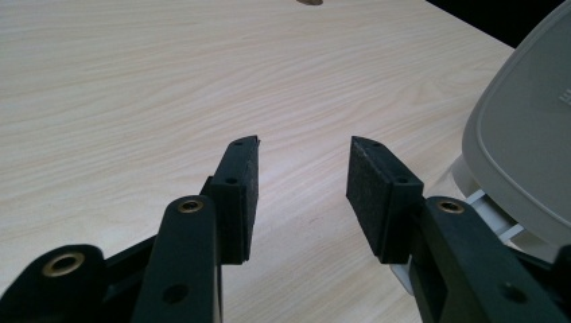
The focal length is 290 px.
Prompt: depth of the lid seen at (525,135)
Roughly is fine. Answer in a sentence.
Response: Measured from the camera, the lid seen at (525,135) is 109 millimetres away.

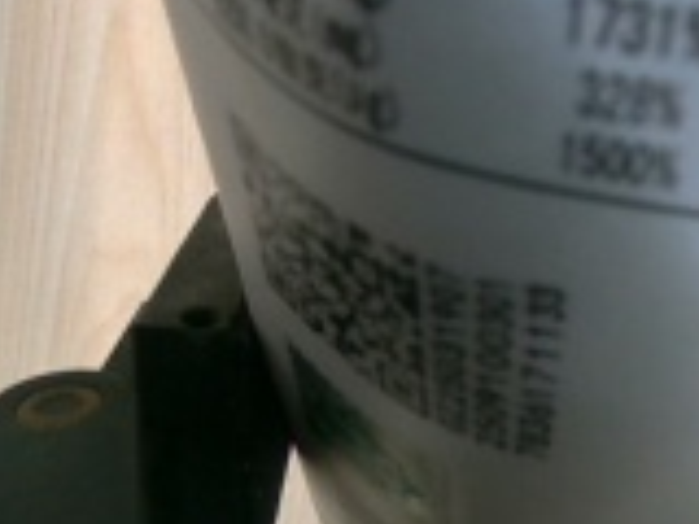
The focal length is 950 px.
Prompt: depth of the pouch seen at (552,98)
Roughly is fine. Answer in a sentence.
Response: Measured from the camera, the pouch seen at (552,98) is 46 millimetres away.

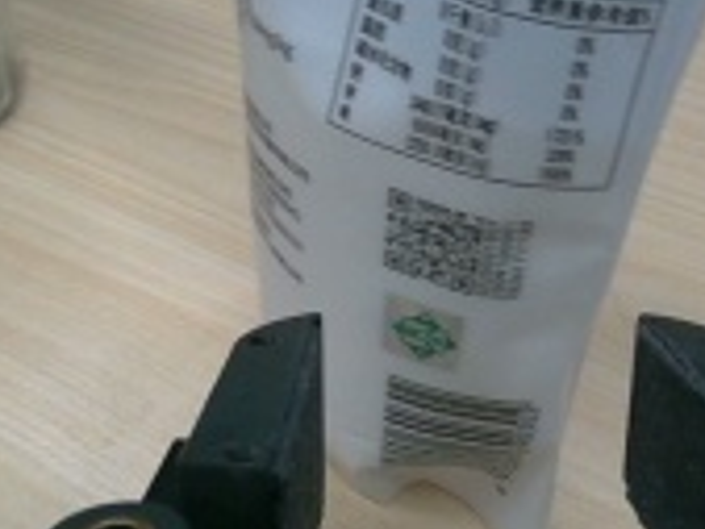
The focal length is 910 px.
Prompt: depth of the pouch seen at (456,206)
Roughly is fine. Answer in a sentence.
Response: Measured from the camera, the pouch seen at (456,206) is 123 millimetres away.

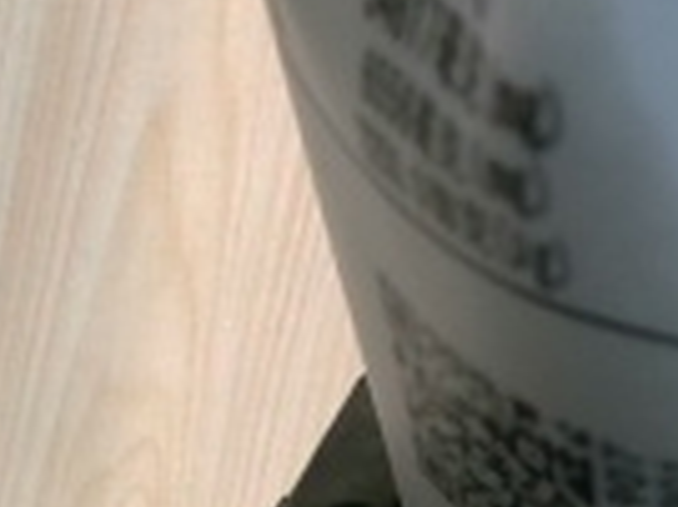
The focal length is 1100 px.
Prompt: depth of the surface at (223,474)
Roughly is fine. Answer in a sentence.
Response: Measured from the camera, the surface at (223,474) is 291 millimetres away.

